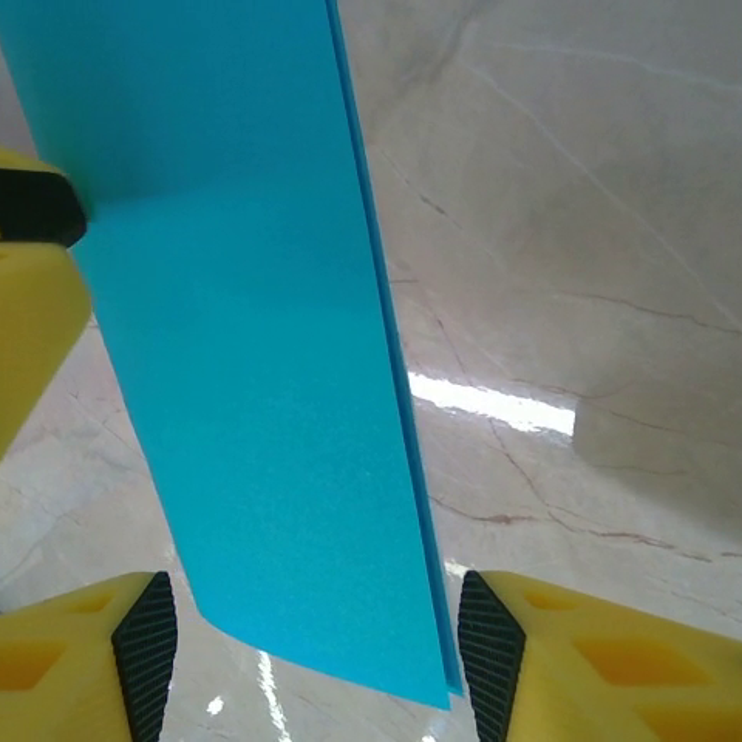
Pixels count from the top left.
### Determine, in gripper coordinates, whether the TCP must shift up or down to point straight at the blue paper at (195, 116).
up

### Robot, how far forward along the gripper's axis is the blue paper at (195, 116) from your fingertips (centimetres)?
around 6.0 centimetres

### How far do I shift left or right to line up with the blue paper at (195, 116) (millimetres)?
left 23 millimetres

